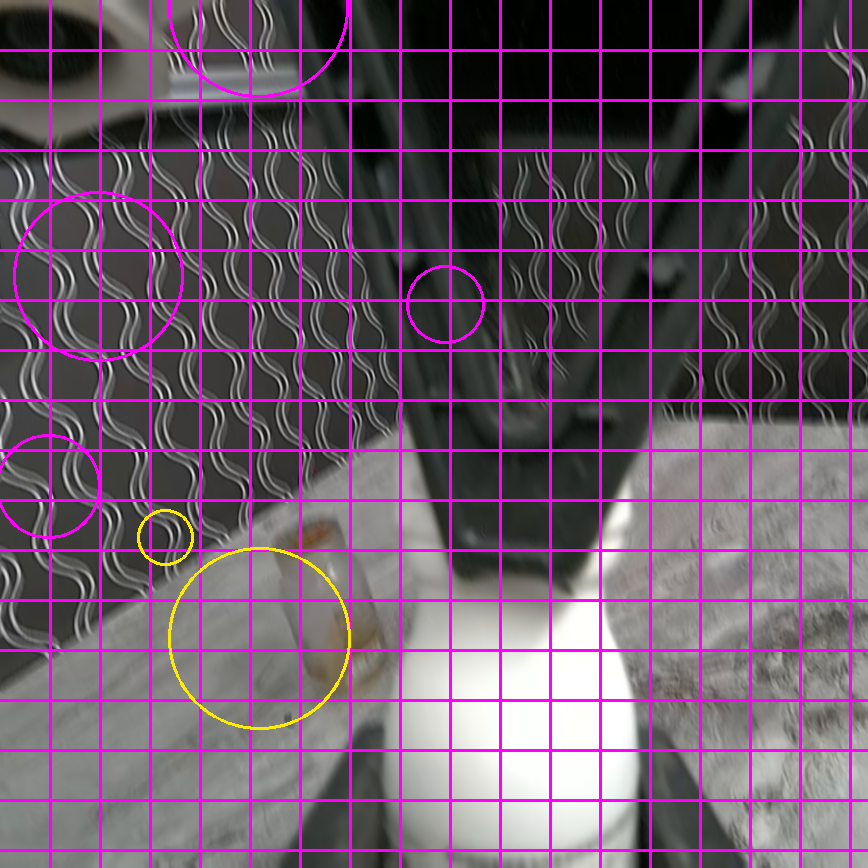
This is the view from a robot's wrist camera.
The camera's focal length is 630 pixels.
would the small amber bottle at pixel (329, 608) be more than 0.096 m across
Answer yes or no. no
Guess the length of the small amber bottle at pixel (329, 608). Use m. approx. 0.102 m
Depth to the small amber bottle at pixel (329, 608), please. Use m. approx. 0.371 m
